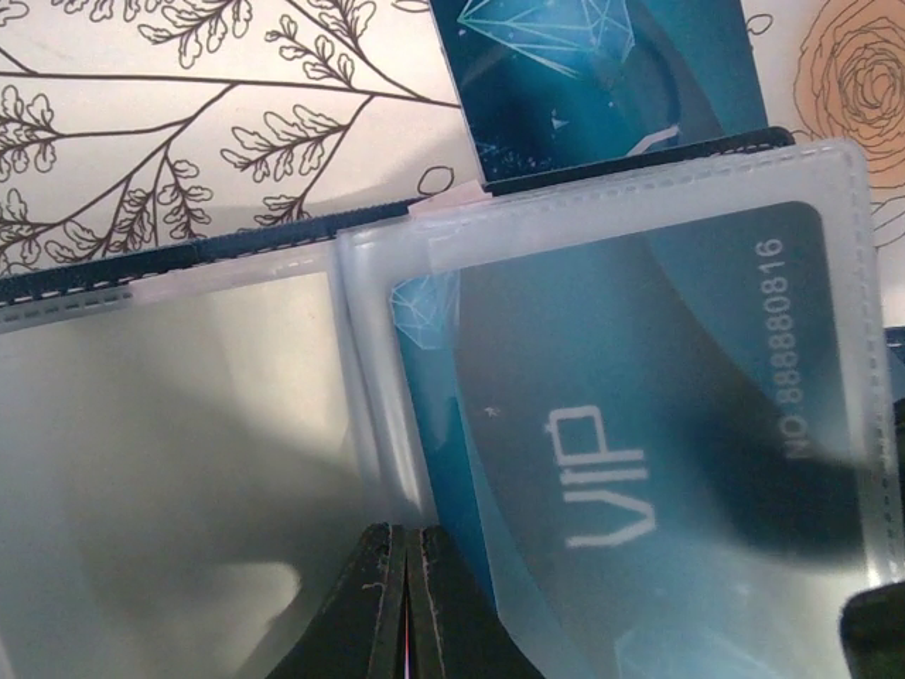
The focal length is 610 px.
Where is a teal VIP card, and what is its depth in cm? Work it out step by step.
Pixel: (621, 361)
Opposite edges: (433, 493), (849, 435)
Apparent size = √((849 − 433)² + (493 − 435)²) = 420 px
Real size ≈ 5.4 cm
Depth = focal length × real size / apparent size = 610 × 5.4 / 420 = 7.8 cm
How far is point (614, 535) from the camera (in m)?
0.085
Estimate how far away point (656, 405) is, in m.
0.079
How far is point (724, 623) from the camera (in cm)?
8.3
